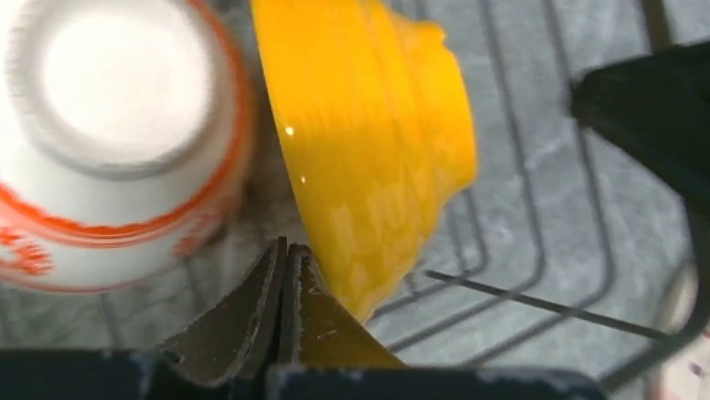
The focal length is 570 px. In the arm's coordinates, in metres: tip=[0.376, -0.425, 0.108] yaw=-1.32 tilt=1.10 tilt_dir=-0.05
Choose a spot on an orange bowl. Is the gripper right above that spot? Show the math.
Orange bowl: pixel (365, 157)
Where the gripper would land: (189, 259)
Offset right in the image ~ 0.012 m
Offset up in the image ~ 0.025 m
Image right, in the arm's axes = (cos(yaw), sin(yaw)) = (cos(-1.32), sin(-1.32)) = (0.248, -0.969)
Image up, in the arm's axes = (-sin(yaw), cos(yaw)) = (0.969, 0.248)
Move = offset right * image right + offset up * image up = 0.012 * (0.248, -0.969) + 0.025 * (0.969, 0.248) = (0.027, -0.005) m
Target = tip + move = (0.376, -0.425) + (0.027, -0.005) = (0.403, -0.430) m
Distance to move = sqrt(0.027**2 + (-0.005)**2) = 0.027 m
Lined up (within 0.02 m)? 0.027 >= 0.02, so no
